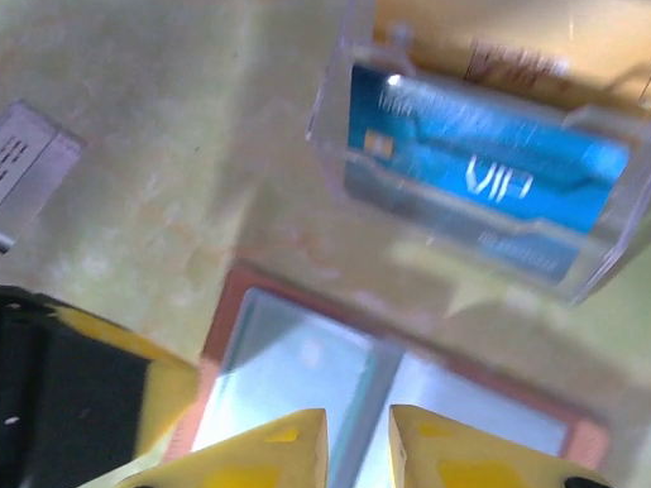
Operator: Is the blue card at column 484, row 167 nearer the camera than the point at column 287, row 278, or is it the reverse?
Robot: the blue card at column 484, row 167
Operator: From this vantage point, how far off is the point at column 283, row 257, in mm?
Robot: 217 millimeters
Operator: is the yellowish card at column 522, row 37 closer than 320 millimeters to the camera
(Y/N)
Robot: Y
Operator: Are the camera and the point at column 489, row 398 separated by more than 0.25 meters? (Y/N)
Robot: N
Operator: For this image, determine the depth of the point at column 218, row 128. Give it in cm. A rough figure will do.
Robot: 23 centimeters
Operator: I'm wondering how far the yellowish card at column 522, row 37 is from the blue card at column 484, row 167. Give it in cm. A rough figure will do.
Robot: 4 centimeters
